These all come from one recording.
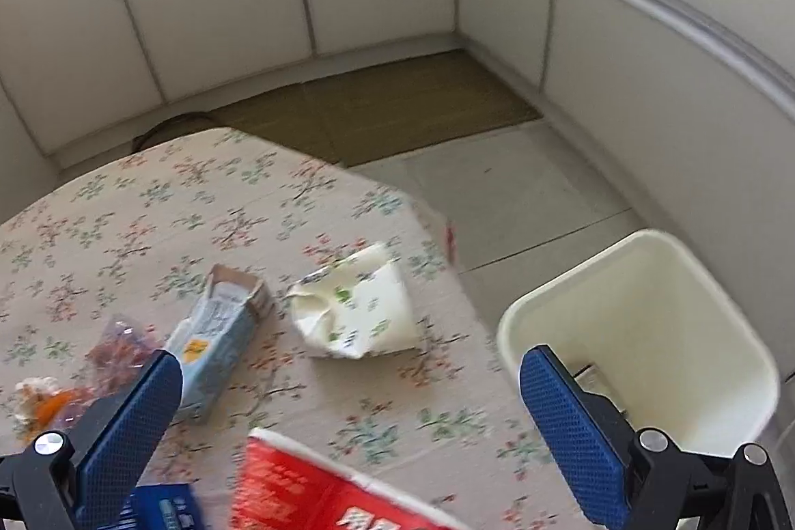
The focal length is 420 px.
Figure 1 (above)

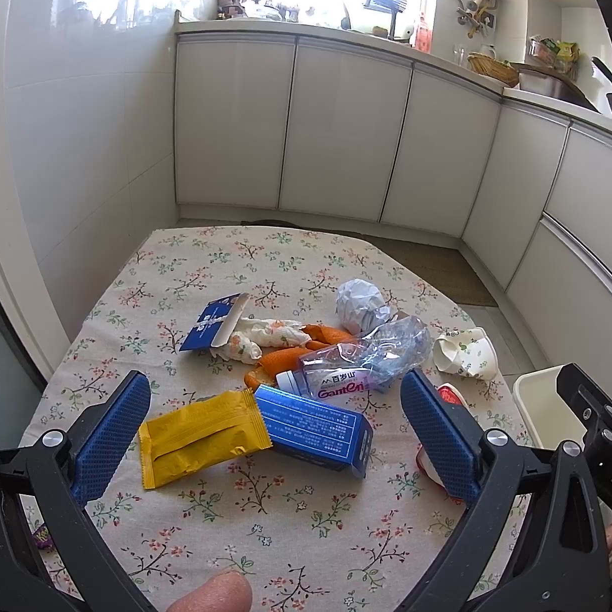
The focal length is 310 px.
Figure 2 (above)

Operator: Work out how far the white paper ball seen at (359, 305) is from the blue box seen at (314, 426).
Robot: 0.178m.
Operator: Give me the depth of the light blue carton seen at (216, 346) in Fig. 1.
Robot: 0.279m.
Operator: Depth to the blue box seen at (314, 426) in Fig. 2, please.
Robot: 0.259m.
